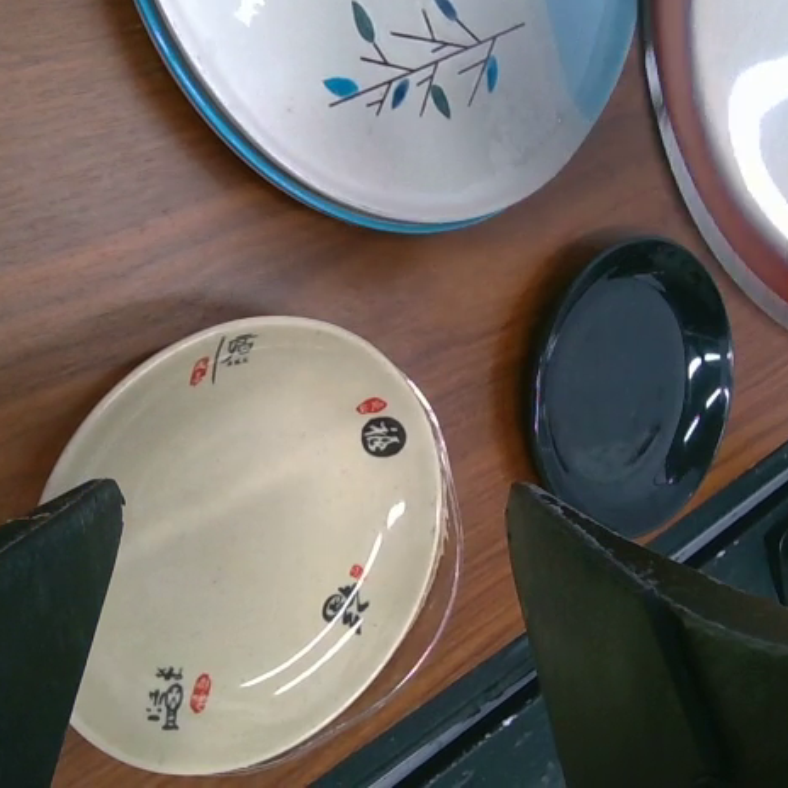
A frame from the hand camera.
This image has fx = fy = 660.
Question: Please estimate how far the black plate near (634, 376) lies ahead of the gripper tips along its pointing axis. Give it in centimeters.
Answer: The black plate near (634, 376) is 15cm ahead.

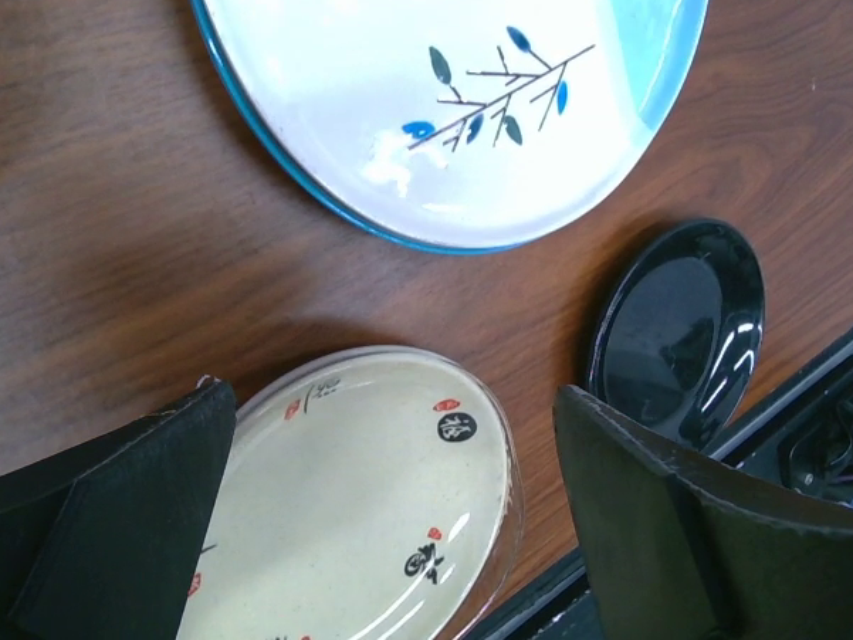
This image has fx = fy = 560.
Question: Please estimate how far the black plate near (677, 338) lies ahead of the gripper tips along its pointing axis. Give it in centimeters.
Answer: The black plate near (677, 338) is 12cm ahead.

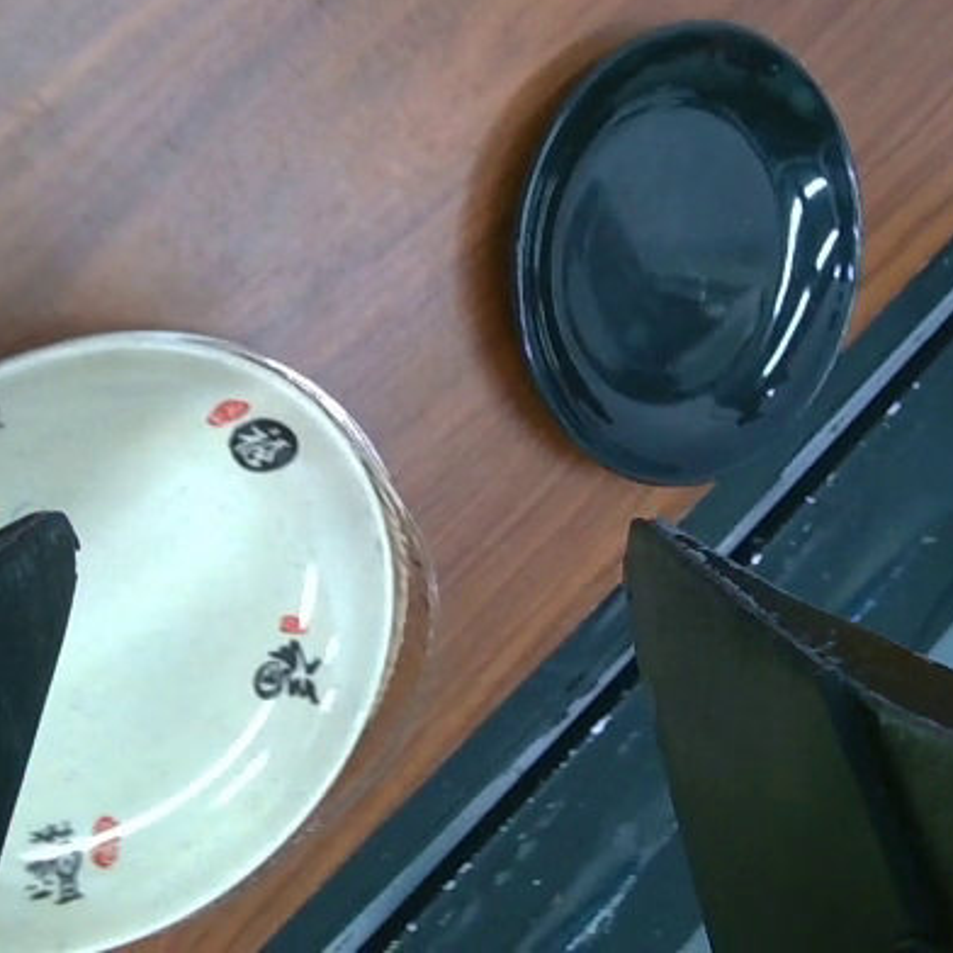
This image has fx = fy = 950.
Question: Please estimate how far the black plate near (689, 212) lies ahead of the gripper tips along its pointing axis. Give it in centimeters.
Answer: The black plate near (689, 212) is 17cm ahead.

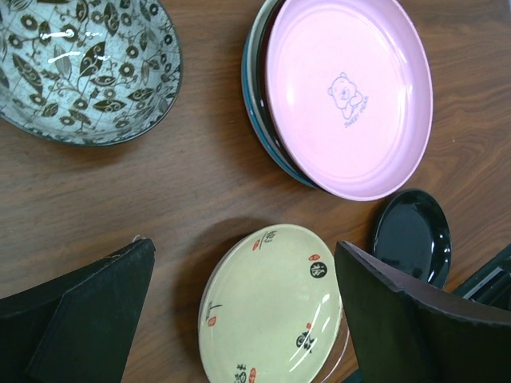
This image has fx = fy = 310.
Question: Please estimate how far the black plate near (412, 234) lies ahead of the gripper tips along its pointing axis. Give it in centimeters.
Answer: The black plate near (412, 234) is 14cm ahead.

